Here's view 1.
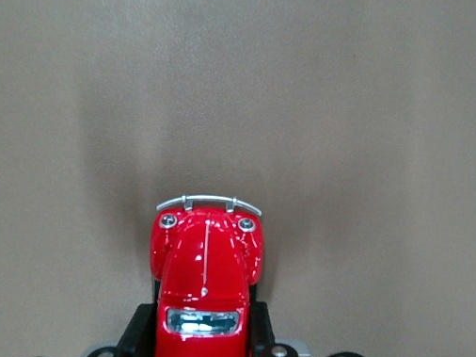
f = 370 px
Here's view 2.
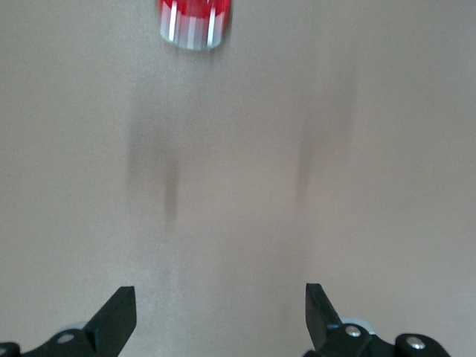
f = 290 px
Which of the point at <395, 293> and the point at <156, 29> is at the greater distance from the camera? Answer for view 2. The point at <395, 293> is further.
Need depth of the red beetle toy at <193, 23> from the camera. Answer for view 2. Somewhere near 0.194 m.
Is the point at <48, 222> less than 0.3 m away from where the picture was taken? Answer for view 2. yes
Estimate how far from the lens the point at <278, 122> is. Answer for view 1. 0.156 m or so.
